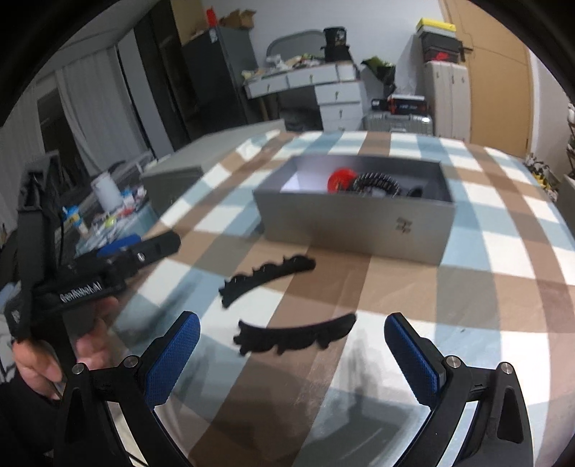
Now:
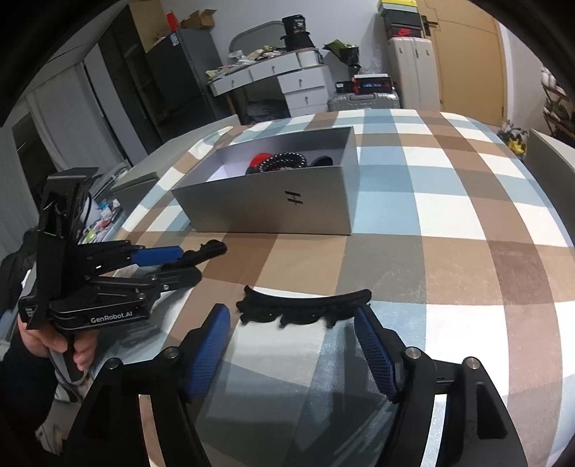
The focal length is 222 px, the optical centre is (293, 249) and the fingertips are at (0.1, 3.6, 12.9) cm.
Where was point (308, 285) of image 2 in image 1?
[410, 312]
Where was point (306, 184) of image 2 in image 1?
[419, 215]
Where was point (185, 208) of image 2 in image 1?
[264, 215]
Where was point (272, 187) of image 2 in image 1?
[381, 212]
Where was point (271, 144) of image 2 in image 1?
[352, 163]
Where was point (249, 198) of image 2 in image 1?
[349, 217]
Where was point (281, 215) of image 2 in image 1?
[378, 239]
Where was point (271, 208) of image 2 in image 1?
[370, 231]
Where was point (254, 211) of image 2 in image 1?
[352, 231]
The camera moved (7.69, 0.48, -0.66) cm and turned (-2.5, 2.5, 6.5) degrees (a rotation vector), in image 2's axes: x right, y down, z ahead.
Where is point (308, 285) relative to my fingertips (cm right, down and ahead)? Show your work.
Match in image 1: (410, 312)
Lens distortion: too large to triangulate
Depth by eye ≈ 16.0 cm
Right of the camera = (x − centre x) × depth ÷ focal length = (308 − 293) × 16.0 ÷ 222 = 1.1 cm
Down from the camera = (y − centre y) × depth ÷ focal length = (285 − 249) × 16.0 ÷ 222 = 2.6 cm
From the fingertips = (right, down, depth) − fingertips = (1.1, 2.6, 16.0) − (0.1, 3.6, 12.9) = (1.0, -1.0, 3.1) cm
Between the fingers? no
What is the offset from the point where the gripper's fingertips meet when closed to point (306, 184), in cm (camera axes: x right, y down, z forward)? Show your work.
Match in image 1: (419, 215)
Lens distortion: too large to triangulate
Depth by eye ≈ 15.7 cm
Right of the camera ≈ 0.9 cm
Down from the camera ≈ -4.8 cm
From the fingertips = (right, down, depth) − fingertips = (0.9, -4.8, 15.7) − (0.1, 3.6, 12.9) = (0.8, -8.4, 2.8) cm
Between the fingers? no
